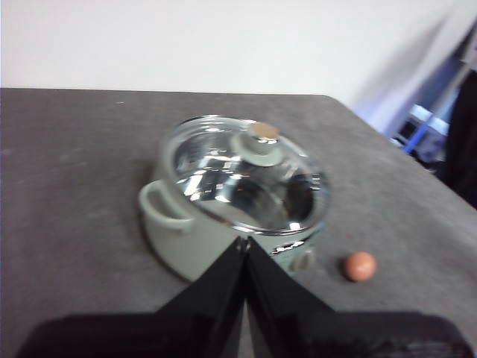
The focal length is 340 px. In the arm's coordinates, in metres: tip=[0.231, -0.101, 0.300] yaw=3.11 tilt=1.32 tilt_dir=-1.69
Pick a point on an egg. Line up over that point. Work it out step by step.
Egg: at (360, 264)
Where the gripper would land: below the picture
Error right in the picture ≈ 0.264 m
Error up in the picture ≈ 0.256 m
Picture right, in the arm's axes = (cos(yaw), sin(yaw)) = (cos(3.11), sin(3.11)) = (-1.000, 0.032)
Picture up, in the arm's axes = (-sin(yaw), cos(yaw)) = (-0.032, -1.000)
Move = error right × picture right + error up × picture up = 0.264 × (-1.000, 0.032) + 0.256 × (-0.032, -1.000) = (-0.272, -0.248) m
Goal = tip + move = (0.231, -0.101) + (-0.272, -0.248) = (-0.041, -0.349) m
Distance to move = √((-0.272)² + (-0.248)²) = 0.368 m
Lined up already (within 0.02 m)? 0.368 ≥ 0.02, so no
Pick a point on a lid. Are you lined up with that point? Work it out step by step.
Lid: at (219, 177)
Where the gripper would land: below the picture
Error right in the picture ≈ 0.027 m
Error up in the picture ≈ 0.360 m
Picture right, in the arm's axes = (cos(yaw), sin(yaw)) = (cos(3.11), sin(3.11)) = (-1.000, 0.032)
Picture up, in the arm's axes = (-sin(yaw), cos(yaw)) = (-0.032, -1.000)
Move = error right × picture right + error up × picture up = 0.027 × (-1.000, 0.032) + 0.360 × (-0.032, -1.000) = (-0.039, -0.359) m
Goal = tip + move = (0.231, -0.101) + (-0.039, -0.359) = (0.192, -0.460) m
Distance to move = √((-0.039)² + (-0.359)²) = 0.361 m
Lined up (within 0.02 m)? 0.361 ≥ 0.02, so no
